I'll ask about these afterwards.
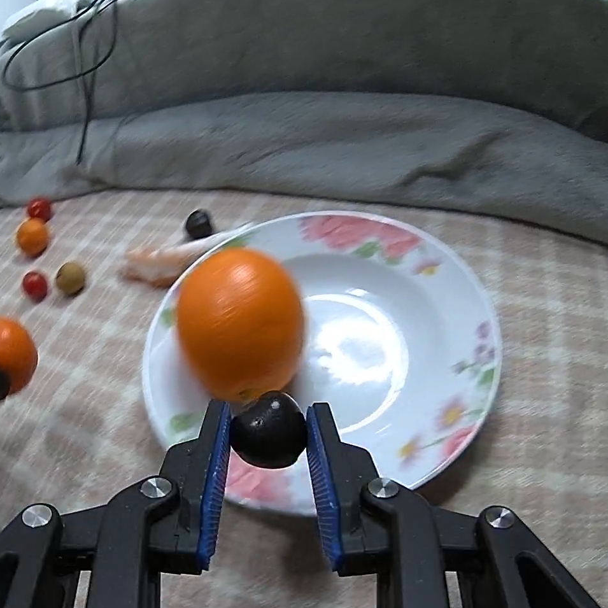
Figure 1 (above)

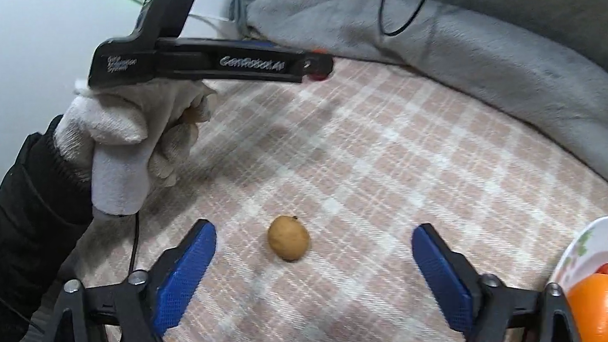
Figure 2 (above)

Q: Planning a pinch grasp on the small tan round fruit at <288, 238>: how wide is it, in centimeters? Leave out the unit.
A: 2.6
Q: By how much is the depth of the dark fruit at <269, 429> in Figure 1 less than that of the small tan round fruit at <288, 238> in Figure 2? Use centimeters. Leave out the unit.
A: 4.5
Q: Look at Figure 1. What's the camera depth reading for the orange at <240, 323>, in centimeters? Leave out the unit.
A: 16.0
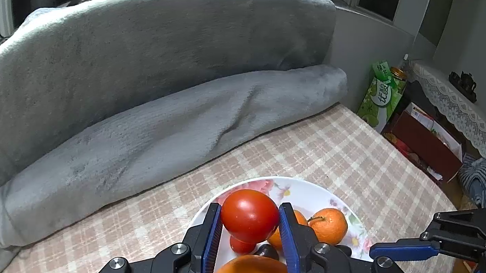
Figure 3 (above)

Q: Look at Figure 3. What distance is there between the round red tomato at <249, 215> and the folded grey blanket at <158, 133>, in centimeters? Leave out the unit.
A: 15.9
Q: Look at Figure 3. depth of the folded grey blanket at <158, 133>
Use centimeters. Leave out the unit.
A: 21.4
